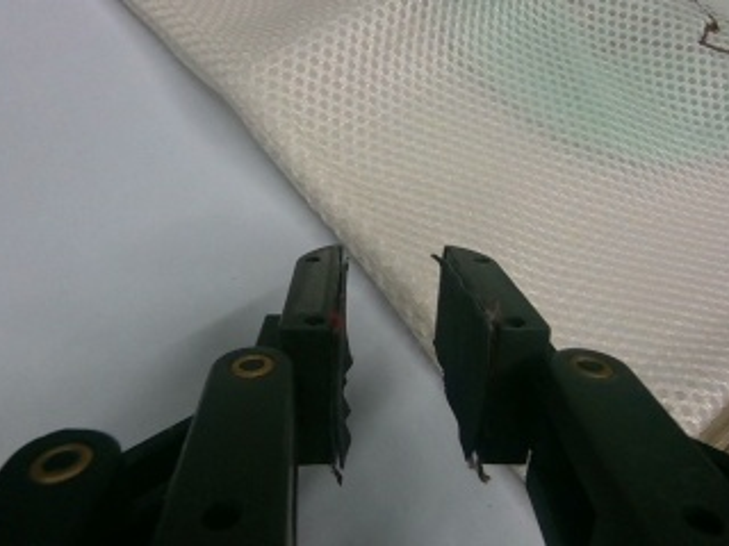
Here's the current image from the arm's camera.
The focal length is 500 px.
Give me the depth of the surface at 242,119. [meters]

0.158m

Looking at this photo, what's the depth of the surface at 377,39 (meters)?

0.169m

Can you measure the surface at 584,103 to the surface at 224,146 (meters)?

0.129m

